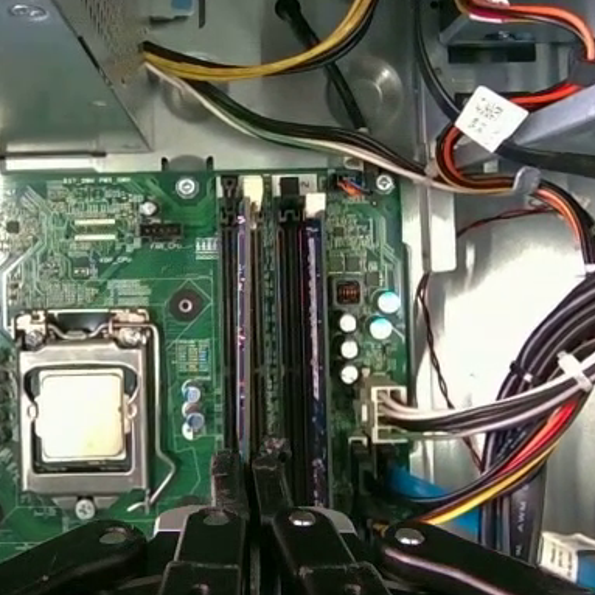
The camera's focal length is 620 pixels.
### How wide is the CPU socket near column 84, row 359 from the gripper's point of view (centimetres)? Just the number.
4.7

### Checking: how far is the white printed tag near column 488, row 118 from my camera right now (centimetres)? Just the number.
15.5

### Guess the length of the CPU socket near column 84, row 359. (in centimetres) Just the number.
6.5

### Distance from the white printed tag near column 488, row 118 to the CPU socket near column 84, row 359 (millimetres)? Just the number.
152

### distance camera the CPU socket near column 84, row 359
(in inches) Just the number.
8.7

